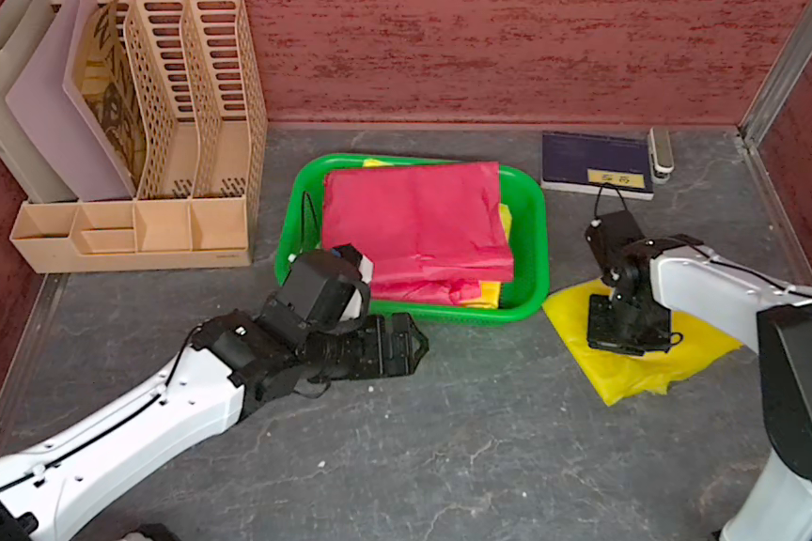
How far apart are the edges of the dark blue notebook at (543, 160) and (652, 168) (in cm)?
18.3
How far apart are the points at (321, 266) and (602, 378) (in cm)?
49.9
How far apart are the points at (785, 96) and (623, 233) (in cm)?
58.3
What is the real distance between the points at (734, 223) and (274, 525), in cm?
83.1
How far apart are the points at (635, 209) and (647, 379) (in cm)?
30.8
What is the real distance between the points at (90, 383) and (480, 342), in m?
0.537
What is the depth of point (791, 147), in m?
1.163
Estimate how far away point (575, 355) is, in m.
0.952
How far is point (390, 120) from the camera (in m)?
1.261
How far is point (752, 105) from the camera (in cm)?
123.0
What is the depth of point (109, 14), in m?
1.014
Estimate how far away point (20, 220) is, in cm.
98.3
